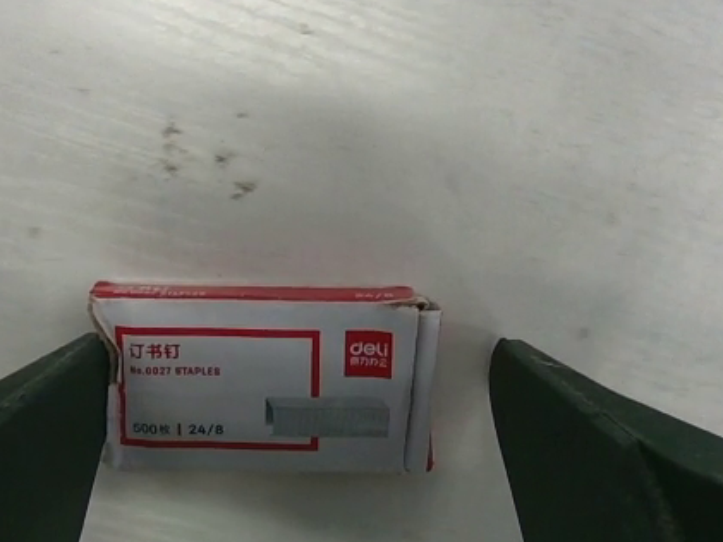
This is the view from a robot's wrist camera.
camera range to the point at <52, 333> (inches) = 5.7
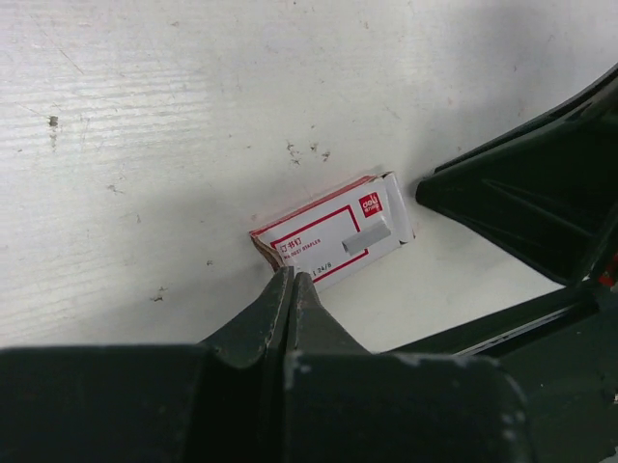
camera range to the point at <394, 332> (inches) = 8.5
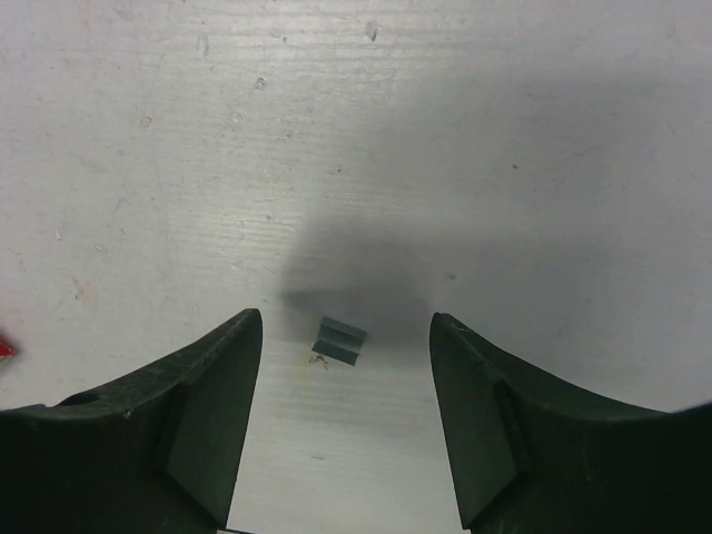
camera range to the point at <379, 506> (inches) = 7.6
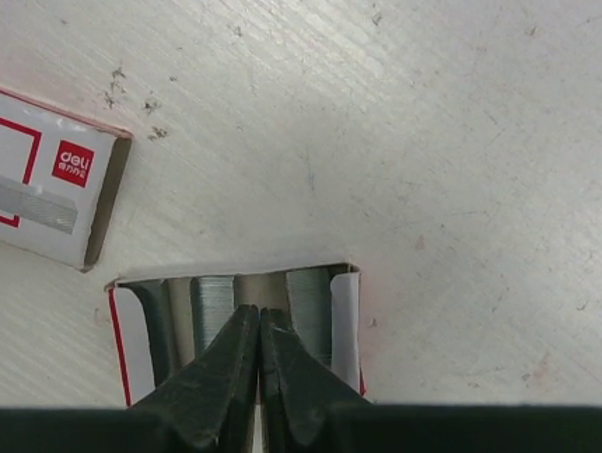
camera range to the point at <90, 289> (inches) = 6.3
